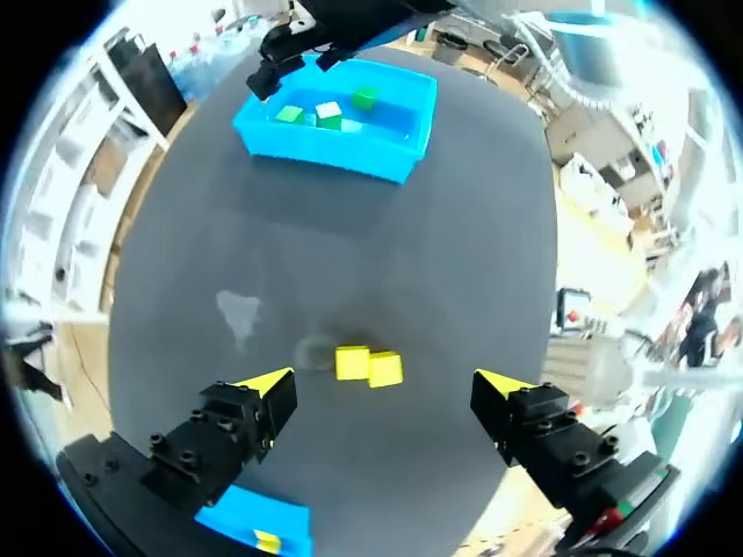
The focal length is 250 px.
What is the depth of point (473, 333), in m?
0.289
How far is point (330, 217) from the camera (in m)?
0.277
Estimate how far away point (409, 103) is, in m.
0.299
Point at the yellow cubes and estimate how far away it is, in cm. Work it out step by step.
Pixel: (352, 362)
Opposite edges: (334, 363), (368, 363)
Apparent size = 368 - 334 = 34 px
Physical size ≈ 3.3 cm
Distance from the camera = focal length × physical size / apparent size = 250 × 3.3 / 34 = 24.3 cm
